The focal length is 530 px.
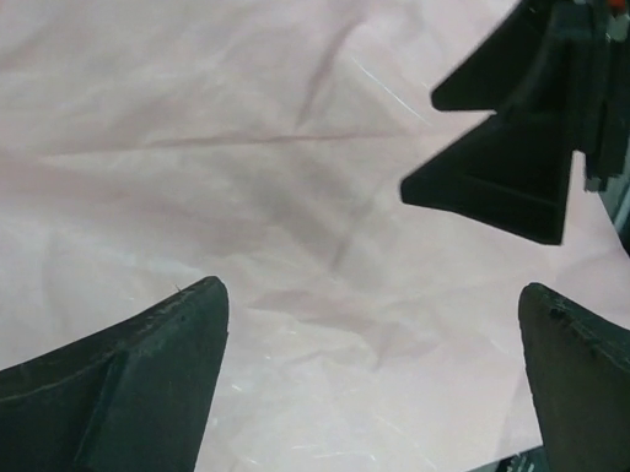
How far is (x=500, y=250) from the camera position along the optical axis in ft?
1.499

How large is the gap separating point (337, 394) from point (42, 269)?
203 millimetres

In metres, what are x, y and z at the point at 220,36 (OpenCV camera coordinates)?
(-0.073, -0.157, 0.421)

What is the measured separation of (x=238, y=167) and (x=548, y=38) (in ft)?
0.862

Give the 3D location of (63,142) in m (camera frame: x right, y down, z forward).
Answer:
(-0.161, -0.061, 0.362)

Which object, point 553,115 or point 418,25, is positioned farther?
point 418,25

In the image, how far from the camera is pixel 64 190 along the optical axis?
13.80 inches

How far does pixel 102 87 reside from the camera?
1.246 ft

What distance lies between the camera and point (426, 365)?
0.403m

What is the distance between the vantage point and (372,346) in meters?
0.393

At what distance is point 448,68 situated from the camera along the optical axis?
490 mm

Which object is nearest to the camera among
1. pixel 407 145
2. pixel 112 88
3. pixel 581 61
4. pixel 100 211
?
pixel 581 61

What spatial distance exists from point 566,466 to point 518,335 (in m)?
0.358

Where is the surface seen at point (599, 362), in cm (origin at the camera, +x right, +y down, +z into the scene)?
(5.0, 2.2, 8.8)

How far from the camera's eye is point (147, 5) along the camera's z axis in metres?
0.407

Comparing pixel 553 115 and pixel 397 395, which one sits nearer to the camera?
pixel 553 115

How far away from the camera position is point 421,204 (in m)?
0.256

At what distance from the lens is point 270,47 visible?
0.433m

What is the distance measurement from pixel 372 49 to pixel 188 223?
0.226 m

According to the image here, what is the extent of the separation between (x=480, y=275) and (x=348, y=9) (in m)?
0.263

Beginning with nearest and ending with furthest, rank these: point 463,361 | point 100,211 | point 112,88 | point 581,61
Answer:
point 581,61
point 100,211
point 112,88
point 463,361

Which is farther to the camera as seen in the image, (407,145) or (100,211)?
(407,145)

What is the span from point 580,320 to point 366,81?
0.382 meters
